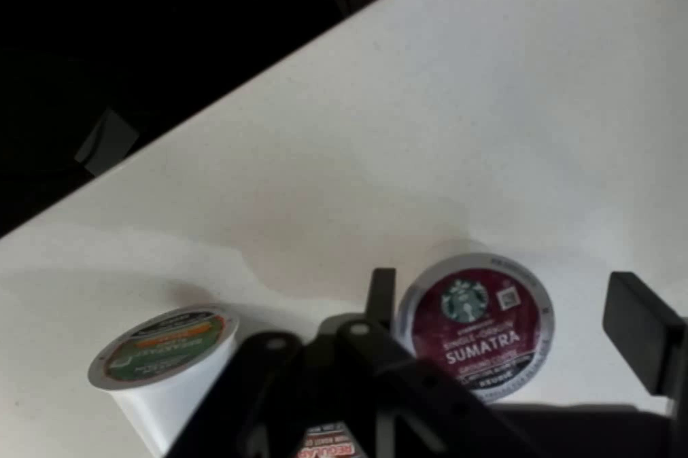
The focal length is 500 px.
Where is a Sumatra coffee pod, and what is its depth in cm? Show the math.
Location: (476, 309)
Endpoints: (418, 277), (544, 360)
Span in the image = sqrt((544 - 418)**2 + (360 - 277)**2) = 151 px
True span ~ 5.6 cm
Depth = focal length * true span / span in the image = 500 * 5.6 / 151 = 18.5 cm
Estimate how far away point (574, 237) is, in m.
0.20
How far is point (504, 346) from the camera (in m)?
0.18
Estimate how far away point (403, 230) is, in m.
0.20
